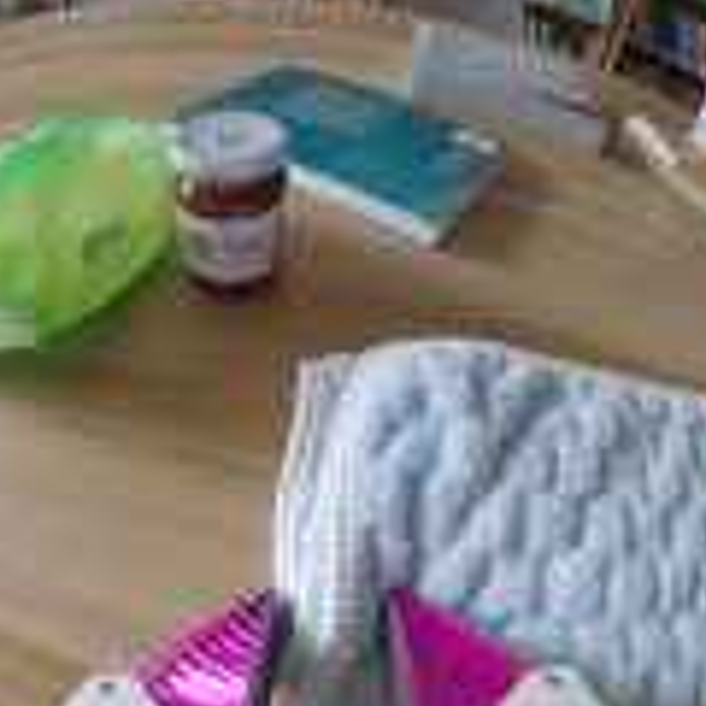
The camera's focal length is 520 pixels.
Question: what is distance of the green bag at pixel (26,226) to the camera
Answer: 8.6 inches

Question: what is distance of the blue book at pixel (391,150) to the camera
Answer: 14.5 inches

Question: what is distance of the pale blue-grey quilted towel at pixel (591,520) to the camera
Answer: 7.1 inches

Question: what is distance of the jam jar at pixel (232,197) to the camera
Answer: 8.7 inches

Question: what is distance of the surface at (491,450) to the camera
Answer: 7.5 inches

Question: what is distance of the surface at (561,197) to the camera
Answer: 15.9 inches

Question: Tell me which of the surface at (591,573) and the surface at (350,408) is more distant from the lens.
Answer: the surface at (350,408)

